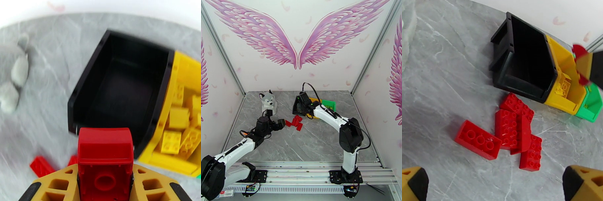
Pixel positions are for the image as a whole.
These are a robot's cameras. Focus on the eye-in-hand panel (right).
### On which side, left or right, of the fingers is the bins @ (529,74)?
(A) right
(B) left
A

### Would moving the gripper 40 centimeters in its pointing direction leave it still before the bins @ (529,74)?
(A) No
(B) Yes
A

